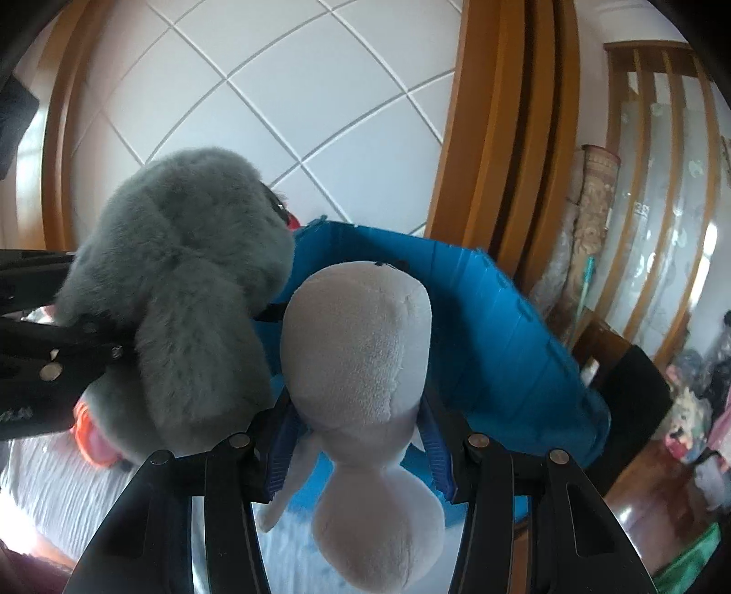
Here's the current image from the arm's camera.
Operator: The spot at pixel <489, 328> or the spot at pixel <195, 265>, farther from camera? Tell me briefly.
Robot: The more distant is the spot at pixel <489, 328>.
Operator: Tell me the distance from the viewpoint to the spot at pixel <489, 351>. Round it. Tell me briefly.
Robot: 43 centimeters or so.
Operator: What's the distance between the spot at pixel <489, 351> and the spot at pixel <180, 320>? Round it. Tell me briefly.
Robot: Roughly 45 centimeters in a straight line.
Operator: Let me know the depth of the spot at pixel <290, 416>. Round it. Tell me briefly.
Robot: 9 centimeters from the camera.
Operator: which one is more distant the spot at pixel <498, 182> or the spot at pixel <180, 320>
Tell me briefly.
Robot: The spot at pixel <498, 182> is more distant.
